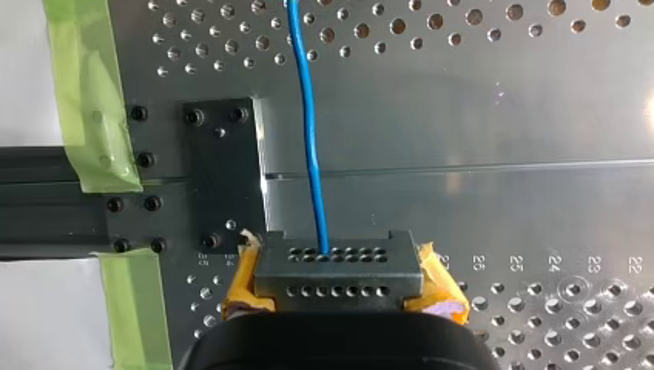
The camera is 27.1 centimetres above the table.
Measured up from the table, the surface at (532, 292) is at 0.0 centimetres.
